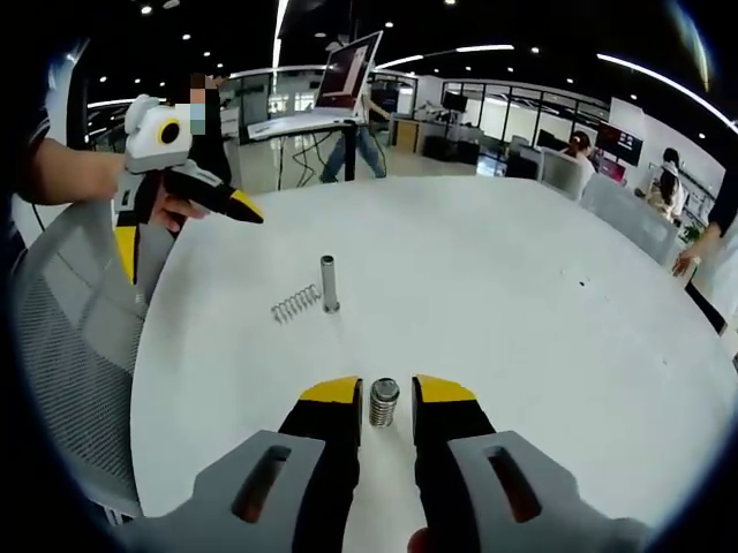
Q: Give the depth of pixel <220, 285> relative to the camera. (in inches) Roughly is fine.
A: In this image, the depth of pixel <220, 285> is roughly 10 in.
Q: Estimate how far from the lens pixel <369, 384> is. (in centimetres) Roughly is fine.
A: The camera sees pixel <369, 384> at a depth of 17 cm.
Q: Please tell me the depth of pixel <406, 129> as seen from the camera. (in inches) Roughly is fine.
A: Pixel <406, 129> is at a depth of 163 in.
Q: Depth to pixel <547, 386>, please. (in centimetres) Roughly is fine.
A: The depth of pixel <547, 386> is 16 cm.
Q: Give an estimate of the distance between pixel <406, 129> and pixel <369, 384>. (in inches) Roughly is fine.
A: The straight-line distance between pixel <406, 129> and pixel <369, 384> is 194 in.
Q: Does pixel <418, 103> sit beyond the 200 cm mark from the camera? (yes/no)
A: Yes
